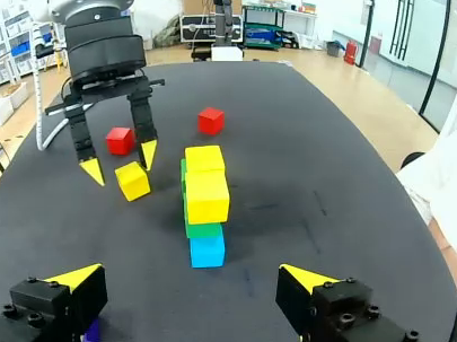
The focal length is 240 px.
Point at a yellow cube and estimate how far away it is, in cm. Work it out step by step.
Pixel: (131, 176)
Edges: (125, 164), (141, 196)
Apparent size = √((141 − 125)² + (196 − 164)²) = 36 px
True size ≈ 4.2 cm
Distance from the camera = focal length × true size ÷ apparent size = 240 × 4.2 ÷ 36 = 28.0 cm
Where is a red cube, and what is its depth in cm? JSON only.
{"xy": [211, 120], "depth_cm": 35.5}
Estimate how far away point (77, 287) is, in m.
0.075
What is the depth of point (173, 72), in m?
0.567
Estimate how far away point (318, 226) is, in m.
0.247
